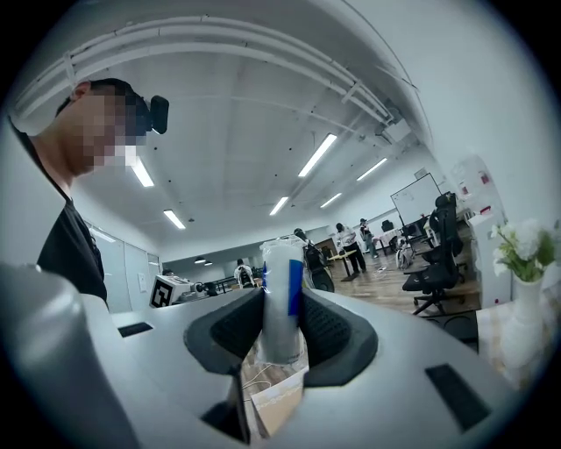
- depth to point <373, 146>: 346 cm
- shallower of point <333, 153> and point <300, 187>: point <333, 153>
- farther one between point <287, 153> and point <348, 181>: point <348, 181>
